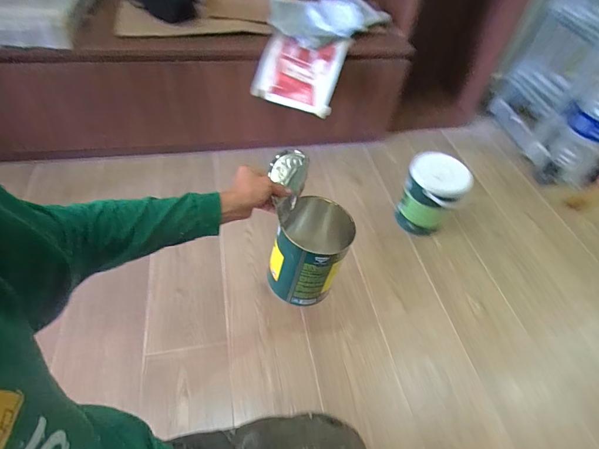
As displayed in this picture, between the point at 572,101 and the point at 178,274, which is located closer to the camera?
the point at 178,274

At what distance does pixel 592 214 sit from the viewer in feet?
4.277

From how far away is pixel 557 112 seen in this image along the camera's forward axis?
130.7cm

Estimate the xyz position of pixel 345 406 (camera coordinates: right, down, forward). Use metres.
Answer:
(0.110, 0.436, 0.831)

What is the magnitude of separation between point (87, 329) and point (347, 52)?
114.2 centimetres

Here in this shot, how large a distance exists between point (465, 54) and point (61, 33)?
4.703ft

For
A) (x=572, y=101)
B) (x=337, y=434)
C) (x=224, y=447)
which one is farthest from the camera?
(x=572, y=101)

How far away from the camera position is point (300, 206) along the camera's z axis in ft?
2.505

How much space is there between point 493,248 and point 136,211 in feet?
3.527

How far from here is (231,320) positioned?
92.3 centimetres

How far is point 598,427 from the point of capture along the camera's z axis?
85.7 cm

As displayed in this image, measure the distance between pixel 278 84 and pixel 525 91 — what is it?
1192 mm

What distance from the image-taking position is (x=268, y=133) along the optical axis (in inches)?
57.02

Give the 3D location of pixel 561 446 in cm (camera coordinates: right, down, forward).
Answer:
(62.6, 52.9, 83.0)

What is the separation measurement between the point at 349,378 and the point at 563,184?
1168mm

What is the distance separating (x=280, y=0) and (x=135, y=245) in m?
0.892

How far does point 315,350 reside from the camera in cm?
90.9

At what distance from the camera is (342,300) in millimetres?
952

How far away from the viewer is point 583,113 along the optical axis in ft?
4.168

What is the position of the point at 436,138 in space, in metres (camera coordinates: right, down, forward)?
(0.627, -0.393, 1.589)

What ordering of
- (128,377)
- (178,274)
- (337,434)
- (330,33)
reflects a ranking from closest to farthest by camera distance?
(337,434)
(128,377)
(178,274)
(330,33)

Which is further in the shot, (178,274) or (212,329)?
(178,274)
